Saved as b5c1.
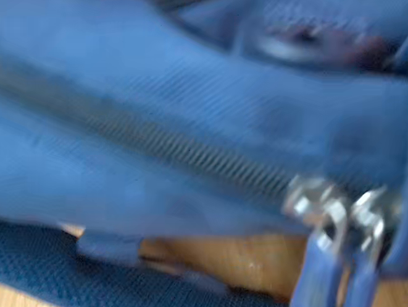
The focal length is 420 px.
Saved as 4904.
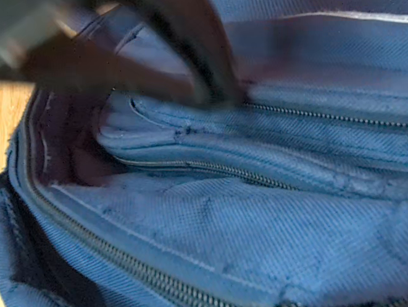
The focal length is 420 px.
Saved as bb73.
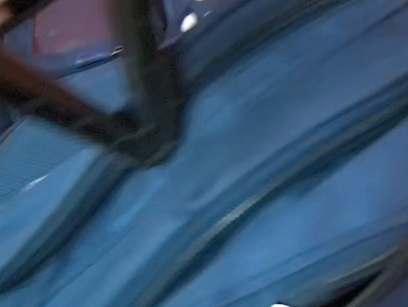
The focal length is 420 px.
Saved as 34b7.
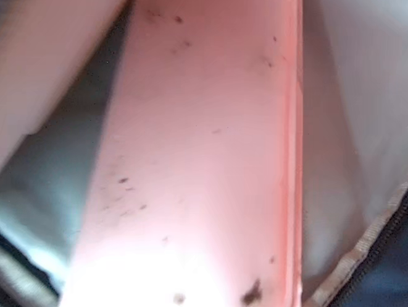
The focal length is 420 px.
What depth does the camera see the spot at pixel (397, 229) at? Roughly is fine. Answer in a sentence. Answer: The spot at pixel (397, 229) is at a depth of 16 cm.
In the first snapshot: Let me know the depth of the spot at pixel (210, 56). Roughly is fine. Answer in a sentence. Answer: The distance between the lens and the spot at pixel (210, 56) is 10 cm.
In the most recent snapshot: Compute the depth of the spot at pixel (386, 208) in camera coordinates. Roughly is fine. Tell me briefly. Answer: The depth of the spot at pixel (386, 208) is 17 cm.
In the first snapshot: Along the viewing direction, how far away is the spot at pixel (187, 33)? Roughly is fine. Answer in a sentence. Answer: From the lens, the spot at pixel (187, 33) is about 11 cm away.
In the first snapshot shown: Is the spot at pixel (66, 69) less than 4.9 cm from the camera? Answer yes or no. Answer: No
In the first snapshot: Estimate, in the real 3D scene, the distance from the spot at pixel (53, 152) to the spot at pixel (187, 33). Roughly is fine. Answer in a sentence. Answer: The distance separating the spot at pixel (53, 152) and the spot at pixel (187, 33) is roughly 5 cm.
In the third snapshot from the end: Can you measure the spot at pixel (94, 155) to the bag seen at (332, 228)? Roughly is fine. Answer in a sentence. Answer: The bag seen at (332, 228) lies at a distance from the spot at pixel (94, 155) of about 11 cm.
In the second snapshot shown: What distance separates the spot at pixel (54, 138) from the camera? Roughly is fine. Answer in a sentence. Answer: In camera coordinates, the spot at pixel (54, 138) has a depth of 17 cm.
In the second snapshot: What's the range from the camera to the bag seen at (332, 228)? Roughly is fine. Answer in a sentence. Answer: The distance between the camera and the bag seen at (332, 228) comes out to 9 cm.
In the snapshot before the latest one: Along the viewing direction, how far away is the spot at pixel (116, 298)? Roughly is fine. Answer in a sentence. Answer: The spot at pixel (116, 298) is at a depth of 14 cm.
